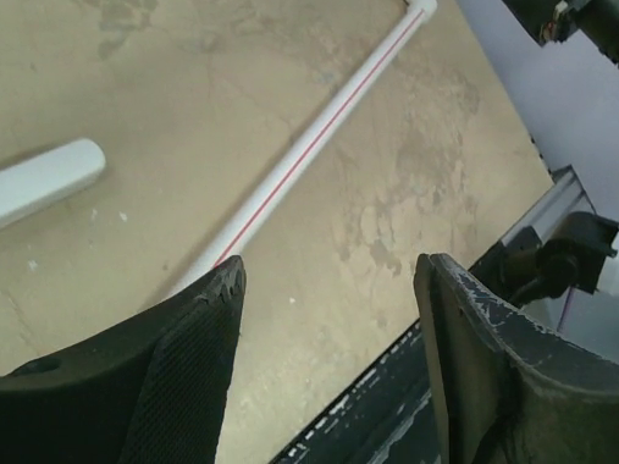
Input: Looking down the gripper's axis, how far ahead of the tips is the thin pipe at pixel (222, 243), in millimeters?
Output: Approx. 181 mm.
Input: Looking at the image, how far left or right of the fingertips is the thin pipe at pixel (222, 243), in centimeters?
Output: 12 cm left, roughly.
